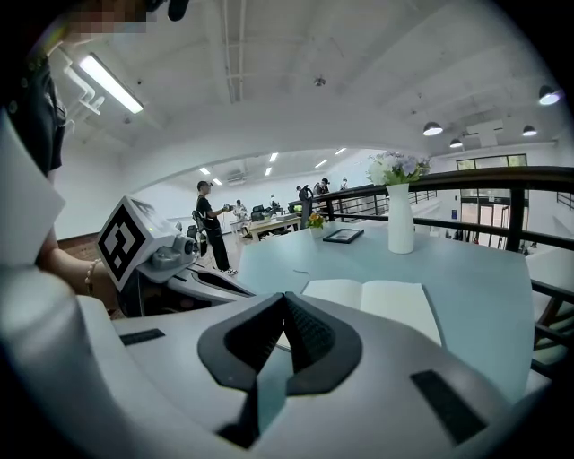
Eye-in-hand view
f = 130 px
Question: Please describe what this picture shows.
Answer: The picture shows a wide-angle view past a gripper's dark jaws towards a light blue table with an open blank book and a white vase of flowers, in a bright white hall with railings and several people.

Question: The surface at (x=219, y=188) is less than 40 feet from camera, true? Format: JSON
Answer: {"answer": true}

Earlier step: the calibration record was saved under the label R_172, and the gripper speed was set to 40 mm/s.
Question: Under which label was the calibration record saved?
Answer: The label R_172.

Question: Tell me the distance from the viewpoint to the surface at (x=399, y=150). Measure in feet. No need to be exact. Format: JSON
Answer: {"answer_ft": 9}

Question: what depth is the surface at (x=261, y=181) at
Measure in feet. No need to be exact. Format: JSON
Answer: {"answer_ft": 18}

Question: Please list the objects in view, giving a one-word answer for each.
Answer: Gripper, table, book, vase, flowers, frame, railing, lamps, people

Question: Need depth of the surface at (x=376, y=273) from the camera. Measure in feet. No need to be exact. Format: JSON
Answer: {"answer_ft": 1}

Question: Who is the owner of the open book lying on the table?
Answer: The photo cannot show who owns the book.

